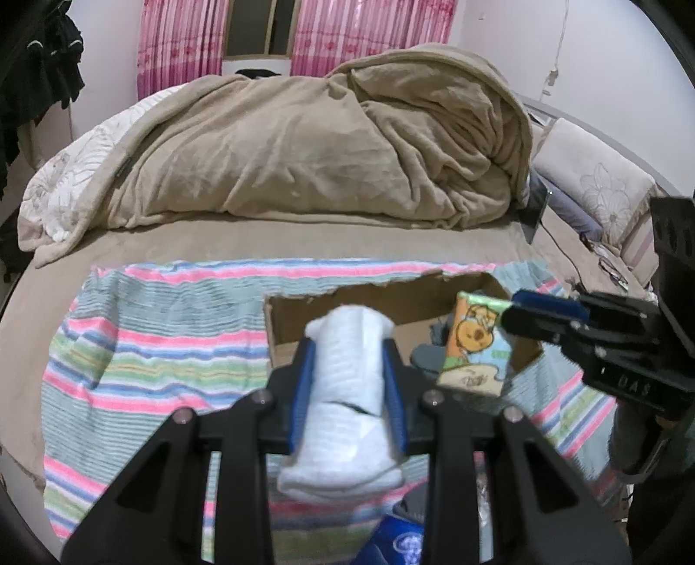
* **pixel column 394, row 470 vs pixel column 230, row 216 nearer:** Pixel column 394, row 470.
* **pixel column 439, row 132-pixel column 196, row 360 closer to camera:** Pixel column 196, row 360.
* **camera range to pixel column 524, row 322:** 13.0cm.
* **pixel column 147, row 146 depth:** 34.7cm.
